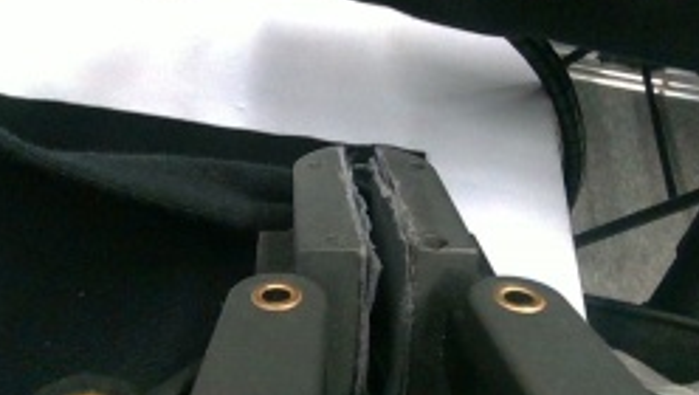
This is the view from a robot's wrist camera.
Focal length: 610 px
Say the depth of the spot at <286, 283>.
I'd estimate 0.077 m.

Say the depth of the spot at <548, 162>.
I'd estimate 0.236 m.

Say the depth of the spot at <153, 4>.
I'd estimate 0.256 m.

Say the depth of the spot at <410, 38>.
I'd estimate 0.266 m.

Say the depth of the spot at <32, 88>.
I'd estimate 0.220 m.

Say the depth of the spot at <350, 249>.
I'd estimate 0.083 m.

